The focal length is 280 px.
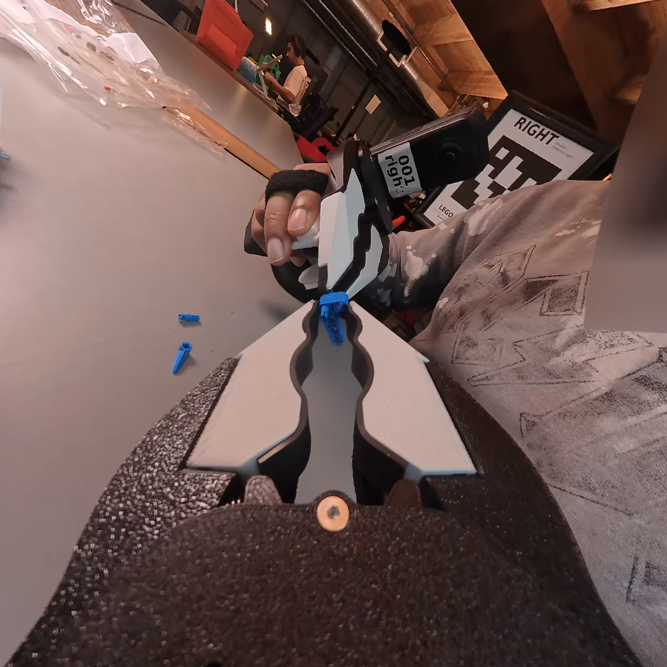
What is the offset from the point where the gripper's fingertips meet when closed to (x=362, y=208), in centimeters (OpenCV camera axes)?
(2.0, -7.3, 4.4)

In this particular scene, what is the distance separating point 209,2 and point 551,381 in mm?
3004

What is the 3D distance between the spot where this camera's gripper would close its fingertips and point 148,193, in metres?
0.290

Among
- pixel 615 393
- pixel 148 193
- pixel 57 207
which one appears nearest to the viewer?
pixel 615 393

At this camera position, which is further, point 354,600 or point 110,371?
point 110,371

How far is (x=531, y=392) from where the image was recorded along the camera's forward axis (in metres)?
0.207

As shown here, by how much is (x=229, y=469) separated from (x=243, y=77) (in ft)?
10.192

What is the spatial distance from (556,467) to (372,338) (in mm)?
169

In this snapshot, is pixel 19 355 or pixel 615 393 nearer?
pixel 19 355

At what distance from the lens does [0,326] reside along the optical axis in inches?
5.65

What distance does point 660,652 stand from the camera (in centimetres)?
14.3

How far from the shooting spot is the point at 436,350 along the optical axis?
0.964 feet

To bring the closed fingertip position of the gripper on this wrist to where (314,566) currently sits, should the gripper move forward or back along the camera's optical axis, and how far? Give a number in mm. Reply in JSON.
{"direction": "back", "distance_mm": 108}

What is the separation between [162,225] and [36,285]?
14.0 cm

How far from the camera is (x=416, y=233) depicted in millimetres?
428

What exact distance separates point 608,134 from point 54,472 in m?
5.450

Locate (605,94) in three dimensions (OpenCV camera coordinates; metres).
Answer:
(3.228, -2.836, 3.319)

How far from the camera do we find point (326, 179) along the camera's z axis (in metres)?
0.185

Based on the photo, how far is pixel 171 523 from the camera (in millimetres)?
54

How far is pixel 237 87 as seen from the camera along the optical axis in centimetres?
122.5

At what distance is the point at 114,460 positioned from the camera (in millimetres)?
135

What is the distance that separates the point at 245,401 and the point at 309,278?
0.140 metres

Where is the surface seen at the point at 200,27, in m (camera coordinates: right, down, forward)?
(-0.935, -2.150, 1.965)

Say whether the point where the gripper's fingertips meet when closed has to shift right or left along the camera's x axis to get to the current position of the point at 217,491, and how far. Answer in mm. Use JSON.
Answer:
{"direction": "left", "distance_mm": 24}

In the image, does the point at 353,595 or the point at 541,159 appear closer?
the point at 353,595

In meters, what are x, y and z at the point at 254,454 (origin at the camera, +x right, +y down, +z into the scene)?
(-0.019, 0.028, 0.066)

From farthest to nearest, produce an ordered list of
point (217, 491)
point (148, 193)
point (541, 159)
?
point (541, 159)
point (148, 193)
point (217, 491)
